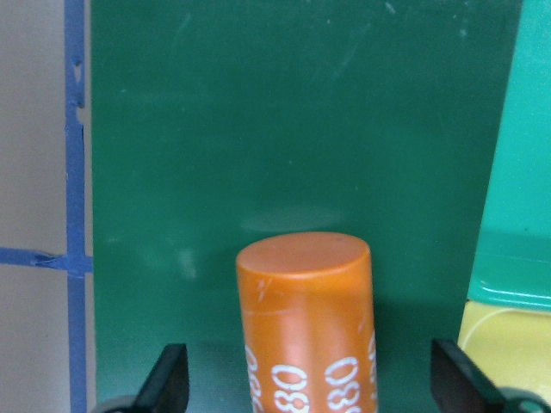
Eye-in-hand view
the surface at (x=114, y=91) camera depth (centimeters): 14
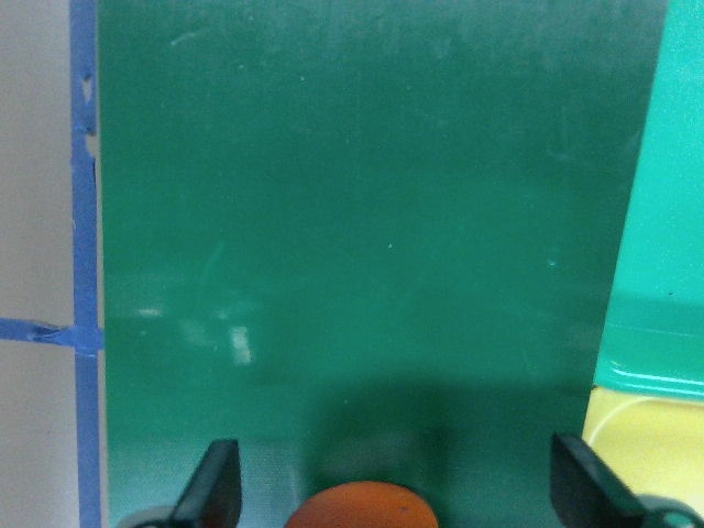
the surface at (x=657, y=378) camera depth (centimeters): 20
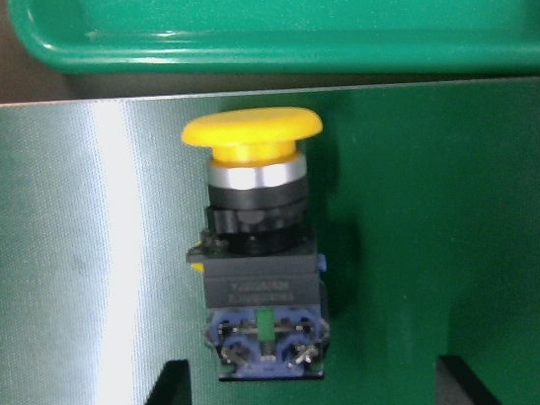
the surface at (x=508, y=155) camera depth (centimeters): 14
